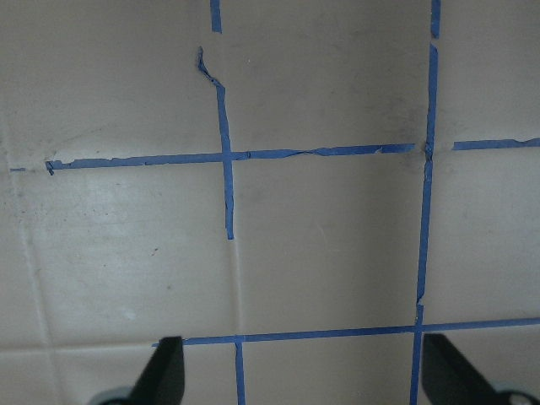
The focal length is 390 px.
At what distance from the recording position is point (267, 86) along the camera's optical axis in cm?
43.4

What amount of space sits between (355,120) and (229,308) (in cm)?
27.9

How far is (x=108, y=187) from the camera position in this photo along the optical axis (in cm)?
45.5

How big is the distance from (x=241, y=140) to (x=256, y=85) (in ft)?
0.207

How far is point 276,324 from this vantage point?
19.88 inches

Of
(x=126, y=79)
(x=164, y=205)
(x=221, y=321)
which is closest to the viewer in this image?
(x=126, y=79)

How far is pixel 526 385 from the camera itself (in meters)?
0.541

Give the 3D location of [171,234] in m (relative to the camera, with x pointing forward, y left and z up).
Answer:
(0.471, 0.125, -0.041)

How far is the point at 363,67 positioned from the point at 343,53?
27 millimetres

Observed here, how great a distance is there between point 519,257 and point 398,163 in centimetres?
20.5

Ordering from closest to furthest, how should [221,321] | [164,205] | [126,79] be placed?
[126,79], [164,205], [221,321]

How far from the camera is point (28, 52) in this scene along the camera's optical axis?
417mm

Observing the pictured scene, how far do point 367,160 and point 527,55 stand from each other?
0.213 meters

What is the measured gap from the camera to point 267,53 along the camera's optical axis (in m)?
0.426

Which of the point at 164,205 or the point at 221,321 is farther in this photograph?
the point at 221,321

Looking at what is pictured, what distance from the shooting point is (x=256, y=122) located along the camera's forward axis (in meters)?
0.443

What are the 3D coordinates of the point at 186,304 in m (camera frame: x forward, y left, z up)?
(0.494, 0.112, -0.132)

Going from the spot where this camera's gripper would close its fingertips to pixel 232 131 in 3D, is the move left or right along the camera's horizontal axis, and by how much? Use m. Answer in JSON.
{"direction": "left", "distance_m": 0.059}

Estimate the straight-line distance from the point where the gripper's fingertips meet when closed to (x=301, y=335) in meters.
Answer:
0.370

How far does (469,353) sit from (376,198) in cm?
25.8

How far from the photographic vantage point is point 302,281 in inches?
19.36

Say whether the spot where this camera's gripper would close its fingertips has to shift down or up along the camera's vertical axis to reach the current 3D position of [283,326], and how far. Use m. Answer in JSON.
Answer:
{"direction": "down", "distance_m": 0.104}

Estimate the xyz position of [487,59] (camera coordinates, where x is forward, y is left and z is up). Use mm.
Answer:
(435, -238, 158)

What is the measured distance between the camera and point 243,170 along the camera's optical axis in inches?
17.94

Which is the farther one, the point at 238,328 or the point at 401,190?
the point at 238,328

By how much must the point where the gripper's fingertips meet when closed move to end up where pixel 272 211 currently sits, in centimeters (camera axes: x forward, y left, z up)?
(30.9, 1.4, 4.6)
